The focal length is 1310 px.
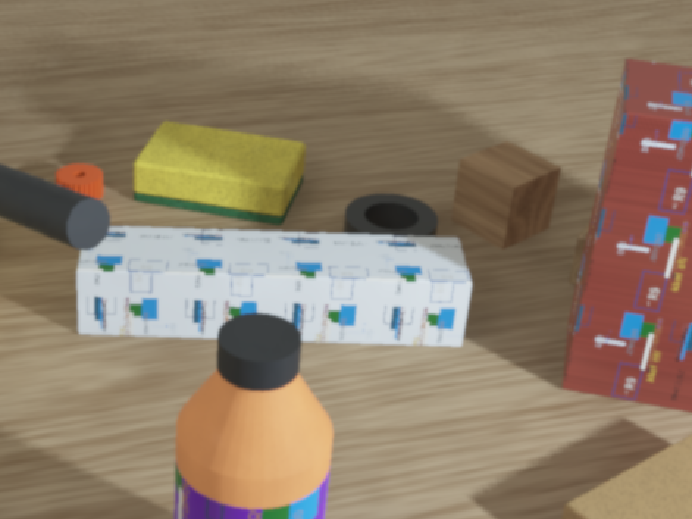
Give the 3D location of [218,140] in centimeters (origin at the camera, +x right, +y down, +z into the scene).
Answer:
(-8.1, -7.5, 82.7)

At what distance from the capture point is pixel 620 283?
2.113ft

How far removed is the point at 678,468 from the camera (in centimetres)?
60.2

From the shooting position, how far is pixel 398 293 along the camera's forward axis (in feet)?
2.25

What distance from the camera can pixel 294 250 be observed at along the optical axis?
697 mm

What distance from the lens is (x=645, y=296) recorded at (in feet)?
2.12

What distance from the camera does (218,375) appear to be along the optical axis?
47.0 centimetres

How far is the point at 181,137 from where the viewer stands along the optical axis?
0.83m

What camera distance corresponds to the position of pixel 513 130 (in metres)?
0.94
